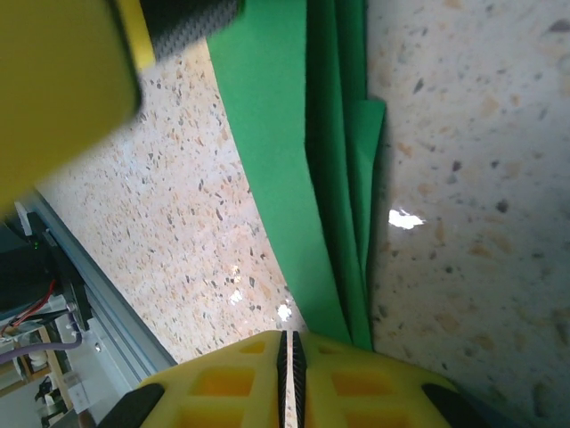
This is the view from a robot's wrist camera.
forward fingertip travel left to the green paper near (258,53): 1cm
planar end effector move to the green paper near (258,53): left 1cm, then up 7cm
